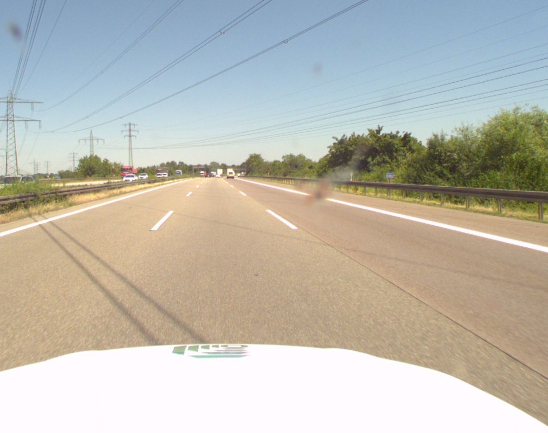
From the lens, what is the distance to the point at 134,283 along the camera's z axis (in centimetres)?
643

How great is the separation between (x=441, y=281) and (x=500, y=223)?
787cm

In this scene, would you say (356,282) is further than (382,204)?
No

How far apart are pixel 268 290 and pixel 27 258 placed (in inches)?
191

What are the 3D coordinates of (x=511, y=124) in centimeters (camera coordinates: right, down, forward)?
(1113, -449, 2416)

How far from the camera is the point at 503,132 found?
23930mm

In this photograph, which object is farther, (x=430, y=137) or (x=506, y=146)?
(x=430, y=137)

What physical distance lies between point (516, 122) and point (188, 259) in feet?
69.7

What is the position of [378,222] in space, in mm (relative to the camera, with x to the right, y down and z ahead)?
(2891, 109, 14316)

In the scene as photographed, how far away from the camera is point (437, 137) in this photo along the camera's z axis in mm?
29897

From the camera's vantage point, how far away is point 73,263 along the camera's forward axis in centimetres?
761

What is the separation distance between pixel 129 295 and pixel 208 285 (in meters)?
1.09

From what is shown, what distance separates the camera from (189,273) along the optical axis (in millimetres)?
7121

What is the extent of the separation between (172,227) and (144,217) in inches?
133

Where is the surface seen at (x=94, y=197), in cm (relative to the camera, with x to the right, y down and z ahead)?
(-1097, -112, 2694)

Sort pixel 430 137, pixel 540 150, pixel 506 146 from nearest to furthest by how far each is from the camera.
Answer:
pixel 540 150
pixel 506 146
pixel 430 137

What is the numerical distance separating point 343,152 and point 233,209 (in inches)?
1249

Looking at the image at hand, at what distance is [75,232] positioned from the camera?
39.1ft

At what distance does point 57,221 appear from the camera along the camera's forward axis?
1476 centimetres

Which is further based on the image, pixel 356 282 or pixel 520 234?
pixel 520 234

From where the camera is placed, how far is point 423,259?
8.43m

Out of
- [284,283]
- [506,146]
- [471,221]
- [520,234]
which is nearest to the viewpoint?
[284,283]

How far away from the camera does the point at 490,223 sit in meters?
13.8
